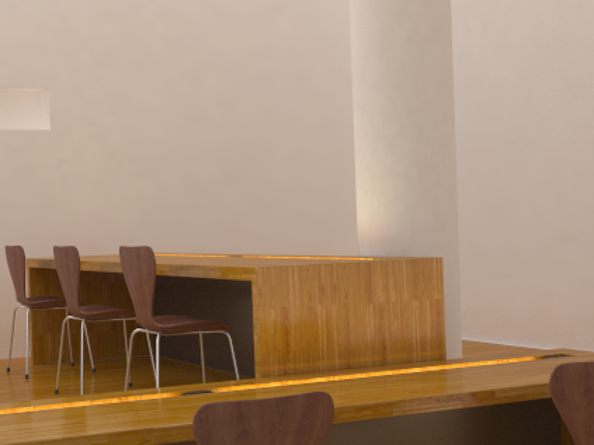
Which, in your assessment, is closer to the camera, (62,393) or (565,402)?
(565,402)

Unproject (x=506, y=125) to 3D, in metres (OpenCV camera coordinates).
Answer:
(1.21, -0.56, 7.21)

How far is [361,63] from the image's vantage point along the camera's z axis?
517 cm

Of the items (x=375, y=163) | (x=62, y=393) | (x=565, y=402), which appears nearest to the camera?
(x=565, y=402)

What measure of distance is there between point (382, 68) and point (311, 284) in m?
1.16

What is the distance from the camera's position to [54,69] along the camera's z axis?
7704mm

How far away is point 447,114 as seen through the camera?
203 inches

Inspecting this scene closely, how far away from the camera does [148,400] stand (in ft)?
12.4

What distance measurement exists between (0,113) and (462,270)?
9.90 feet

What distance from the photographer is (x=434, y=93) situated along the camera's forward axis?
5.11m

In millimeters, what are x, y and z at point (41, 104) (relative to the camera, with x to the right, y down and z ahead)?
(-1597, -736, 7853)

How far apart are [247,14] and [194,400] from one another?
4.92 meters

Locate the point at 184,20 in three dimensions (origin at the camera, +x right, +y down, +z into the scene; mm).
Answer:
(-722, -1301, 8091)

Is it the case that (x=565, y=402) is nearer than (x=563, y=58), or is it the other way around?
(x=565, y=402)

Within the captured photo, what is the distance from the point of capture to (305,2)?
8479mm

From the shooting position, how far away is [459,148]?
7.65 m

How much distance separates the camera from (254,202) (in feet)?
27.2

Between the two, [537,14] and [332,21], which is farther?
[332,21]

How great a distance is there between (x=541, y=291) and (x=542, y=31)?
1441 millimetres

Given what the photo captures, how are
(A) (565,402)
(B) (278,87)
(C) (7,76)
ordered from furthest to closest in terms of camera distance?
(B) (278,87)
(C) (7,76)
(A) (565,402)

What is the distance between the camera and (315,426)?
3180 mm

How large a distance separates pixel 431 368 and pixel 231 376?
6.58 ft

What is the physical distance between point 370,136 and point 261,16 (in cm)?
339
